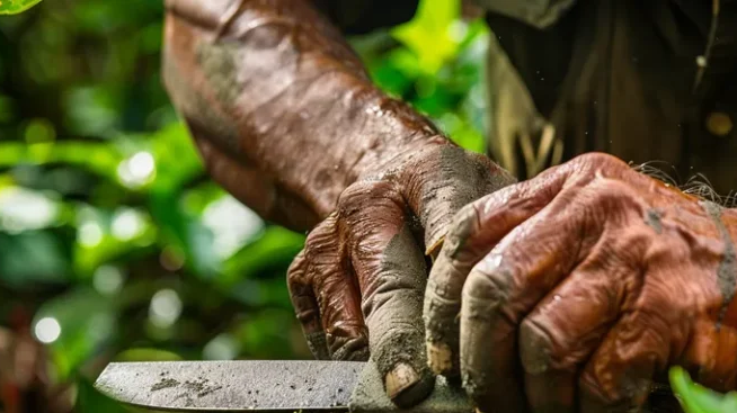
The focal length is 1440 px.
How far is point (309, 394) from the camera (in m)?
1.05
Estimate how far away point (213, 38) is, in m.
1.44
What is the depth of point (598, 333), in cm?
90.1
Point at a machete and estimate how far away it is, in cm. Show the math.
Pixel: (281, 391)
Edge pixels: (101, 377), (470, 404)
Size in pixels = √((470 − 101)² + (404 − 377)²) = 370 px
Real size ≈ 27.2 cm
Distance = focal length × real size / size in pixels = 1440 × 27.2 / 370 = 105.9 cm
